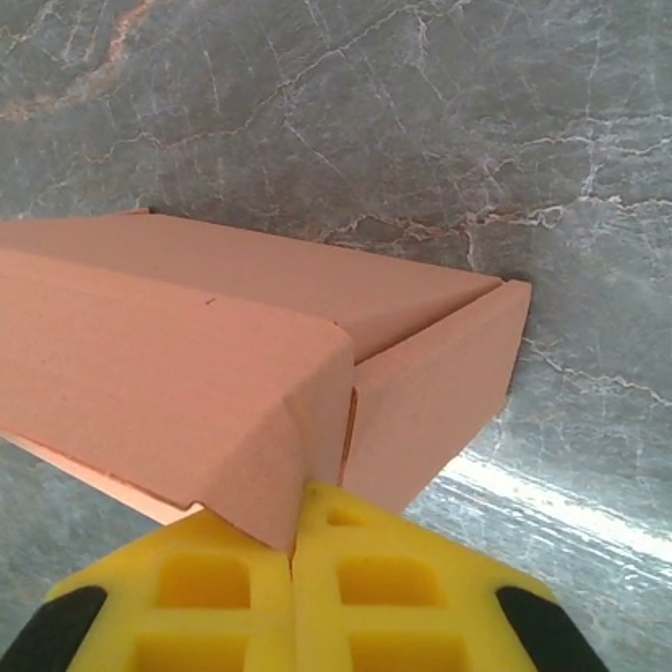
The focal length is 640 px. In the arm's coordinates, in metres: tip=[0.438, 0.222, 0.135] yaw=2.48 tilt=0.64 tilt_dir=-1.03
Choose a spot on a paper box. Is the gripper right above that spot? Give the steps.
Paper box: at (185, 364)
Where the gripper would land: (402, 427)
Error right in the image ≈ -0.010 m
Error up in the image ≈ 0.025 m
Image right, in the arm's axes = (cos(yaw), sin(yaw)) = (cos(2.48), sin(2.48)) = (-0.789, 0.614)
Image up, in the arm's axes = (-sin(yaw), cos(yaw)) = (-0.614, -0.789)
Move = error right × image right + error up × image up = -0.010 × (-0.789, 0.614) + 0.025 × (-0.614, -0.789) = (-0.007, -0.026) m
Goal = tip + move = (0.438, 0.222) + (-0.007, -0.026) = (0.431, 0.196) m
Length of the move = √((-0.007)² + (-0.026)²) = 0.027 m
Lined up (within 0.02 m)? 0.027 ≥ 0.02, so no
